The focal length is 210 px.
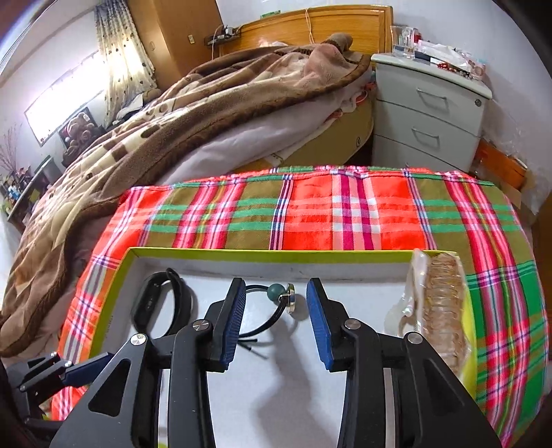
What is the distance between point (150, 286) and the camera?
0.516ft

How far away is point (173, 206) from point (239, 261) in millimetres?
138

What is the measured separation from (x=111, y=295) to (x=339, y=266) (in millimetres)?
195

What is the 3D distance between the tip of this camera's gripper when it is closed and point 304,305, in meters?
0.03

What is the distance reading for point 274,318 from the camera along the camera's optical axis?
123 millimetres

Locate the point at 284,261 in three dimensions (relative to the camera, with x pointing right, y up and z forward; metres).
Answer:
(0.007, -0.020, 0.140)

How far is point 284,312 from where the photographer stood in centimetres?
14.0

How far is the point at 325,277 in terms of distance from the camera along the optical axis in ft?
0.47

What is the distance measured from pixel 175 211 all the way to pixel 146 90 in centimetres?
239.1

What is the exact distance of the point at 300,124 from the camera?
1.467ft

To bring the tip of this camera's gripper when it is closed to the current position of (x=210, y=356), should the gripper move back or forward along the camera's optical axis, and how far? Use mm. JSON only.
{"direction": "back", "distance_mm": 65}

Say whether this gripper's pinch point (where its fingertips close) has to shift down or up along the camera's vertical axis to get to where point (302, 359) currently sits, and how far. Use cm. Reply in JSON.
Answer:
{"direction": "down", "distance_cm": 4.5}

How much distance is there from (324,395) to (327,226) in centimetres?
12.7

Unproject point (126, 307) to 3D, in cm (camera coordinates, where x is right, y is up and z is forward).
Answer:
(-14.1, -7.3, 15.7)

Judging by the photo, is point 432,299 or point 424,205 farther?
point 424,205

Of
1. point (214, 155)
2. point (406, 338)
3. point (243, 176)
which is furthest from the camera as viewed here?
point (214, 155)

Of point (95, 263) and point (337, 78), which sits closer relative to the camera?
point (95, 263)

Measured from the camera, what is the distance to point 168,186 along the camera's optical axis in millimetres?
266

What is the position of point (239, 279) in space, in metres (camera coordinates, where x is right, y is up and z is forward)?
(-0.020, -0.027, 0.115)

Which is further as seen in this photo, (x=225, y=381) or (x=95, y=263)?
(x=95, y=263)

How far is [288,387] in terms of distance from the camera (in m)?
0.11

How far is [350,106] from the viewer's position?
0.56 m

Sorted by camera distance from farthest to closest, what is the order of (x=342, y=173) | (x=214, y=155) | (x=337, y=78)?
1. (x=337, y=78)
2. (x=214, y=155)
3. (x=342, y=173)

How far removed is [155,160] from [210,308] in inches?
15.50

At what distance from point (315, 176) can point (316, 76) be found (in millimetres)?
494

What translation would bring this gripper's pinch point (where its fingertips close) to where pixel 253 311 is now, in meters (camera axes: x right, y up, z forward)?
(-0.016, -0.020, 0.015)

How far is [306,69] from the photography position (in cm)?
54.8
